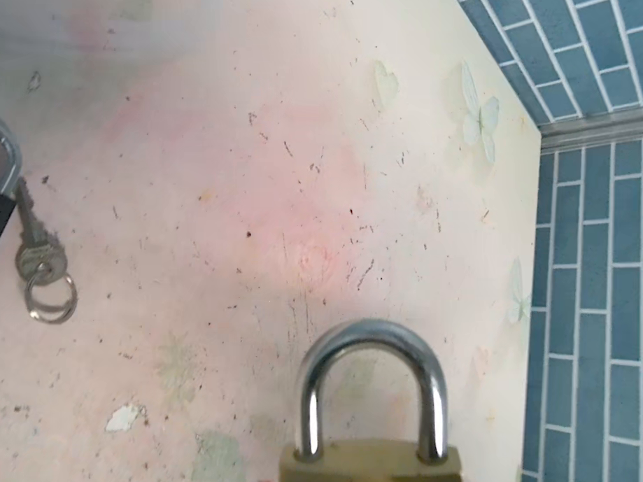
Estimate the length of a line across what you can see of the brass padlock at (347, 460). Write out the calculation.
Actual size ≈ 3.5 cm
Opposite edges: (280, 460), (460, 460)
Size in pixels = 460 - 280 = 180 px
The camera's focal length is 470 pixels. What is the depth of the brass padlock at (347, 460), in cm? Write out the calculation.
Distance = focal length * actual size / size in pixels = 470 * 3.5 / 180 = 9.1 cm
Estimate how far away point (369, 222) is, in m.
0.36
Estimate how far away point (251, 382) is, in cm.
26.8
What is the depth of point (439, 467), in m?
0.09
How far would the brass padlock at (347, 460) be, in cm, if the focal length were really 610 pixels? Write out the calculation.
Distance = focal length * actual size / size in pixels = 610 * 3.5 / 180 = 11.9 cm
